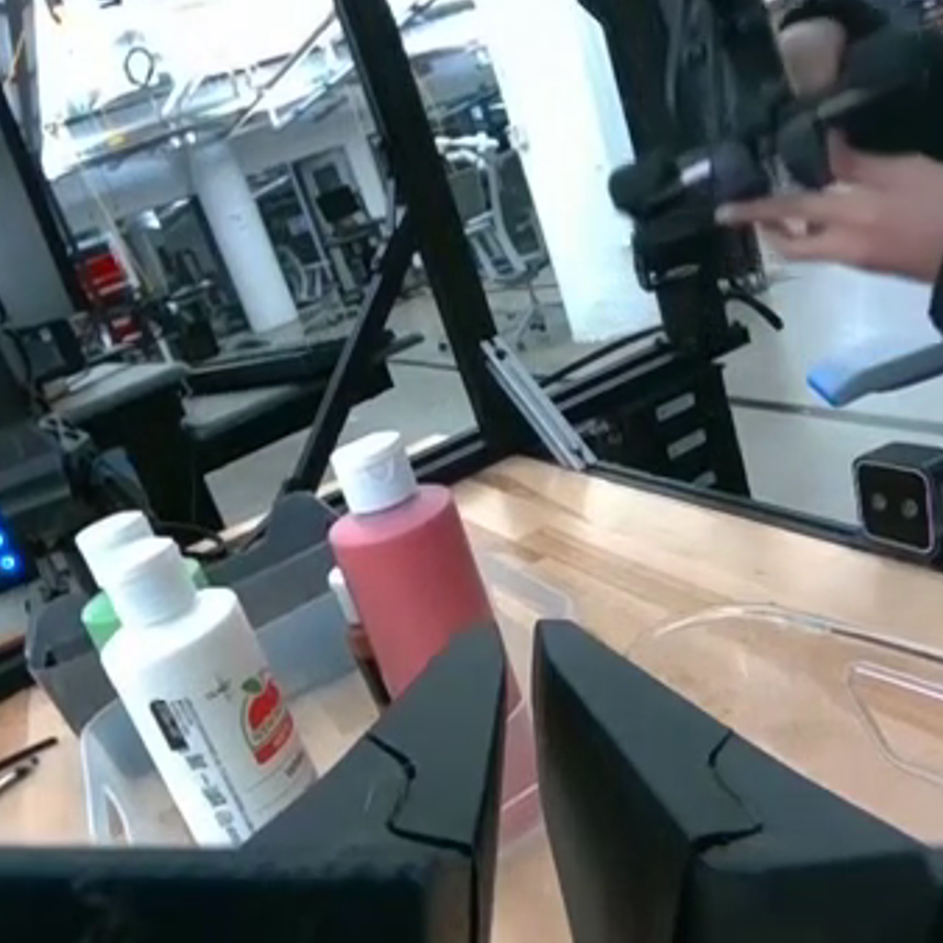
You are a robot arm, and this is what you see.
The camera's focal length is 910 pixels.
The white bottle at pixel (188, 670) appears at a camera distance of 320 mm.
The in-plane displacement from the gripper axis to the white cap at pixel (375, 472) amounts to 34 mm to the left and 58 mm down.
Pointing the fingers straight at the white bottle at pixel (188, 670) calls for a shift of 98 mm to the left and 112 mm down.
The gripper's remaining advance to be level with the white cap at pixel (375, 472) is 243 mm.
